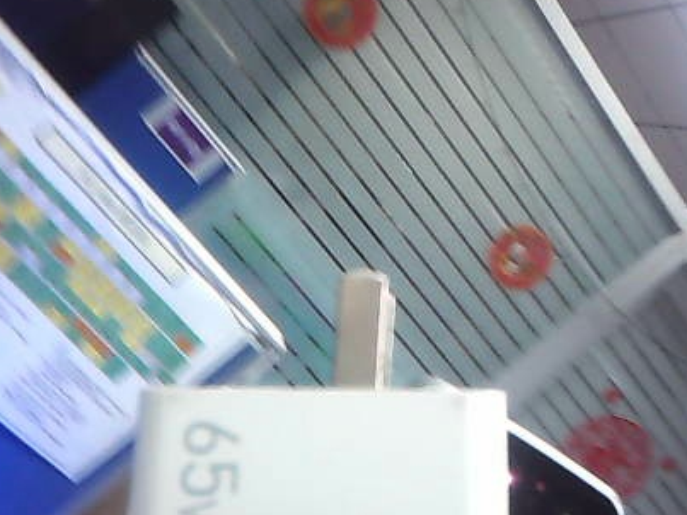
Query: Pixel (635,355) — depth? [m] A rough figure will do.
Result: Looking through the camera, pixel (635,355) is about 2.0 m away.
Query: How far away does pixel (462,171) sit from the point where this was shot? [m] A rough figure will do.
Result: Pixel (462,171) appears at a camera distance of 1.9 m.
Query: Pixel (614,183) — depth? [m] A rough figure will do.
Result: From where the picture was taken, pixel (614,183) is about 2.0 m away.
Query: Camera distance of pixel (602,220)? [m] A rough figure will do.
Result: Measured from the camera, pixel (602,220) is 2.0 m away.
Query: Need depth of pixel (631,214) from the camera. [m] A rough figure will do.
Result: Pixel (631,214) sits 2.0 m from the camera.
